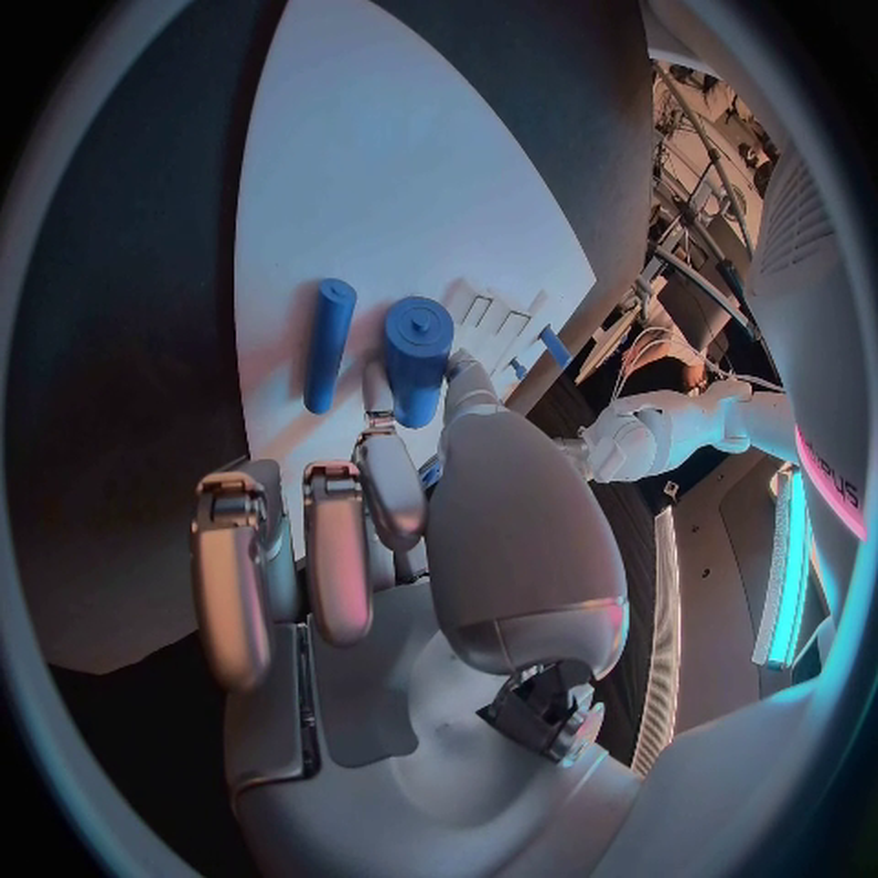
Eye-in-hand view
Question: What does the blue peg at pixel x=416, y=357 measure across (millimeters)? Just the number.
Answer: 29

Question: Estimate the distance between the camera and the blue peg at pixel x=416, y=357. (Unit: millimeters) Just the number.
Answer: 105

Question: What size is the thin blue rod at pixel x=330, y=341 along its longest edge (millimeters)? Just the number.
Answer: 50

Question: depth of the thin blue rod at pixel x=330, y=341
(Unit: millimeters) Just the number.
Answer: 85

